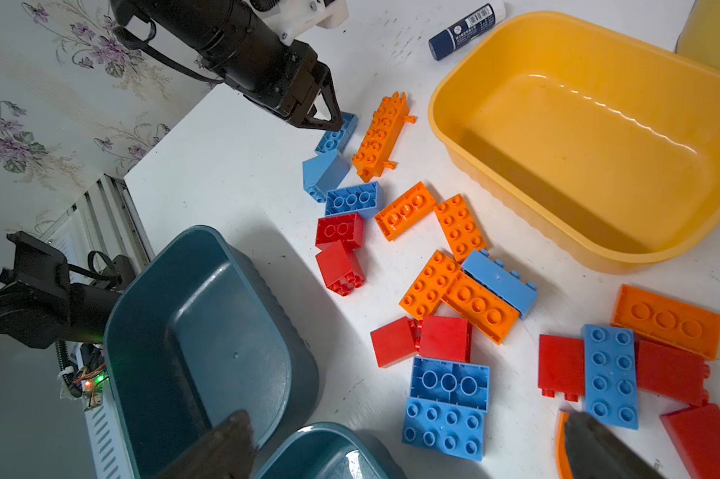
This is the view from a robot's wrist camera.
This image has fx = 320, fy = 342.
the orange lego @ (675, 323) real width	1.3 in
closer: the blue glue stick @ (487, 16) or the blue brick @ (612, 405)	the blue brick
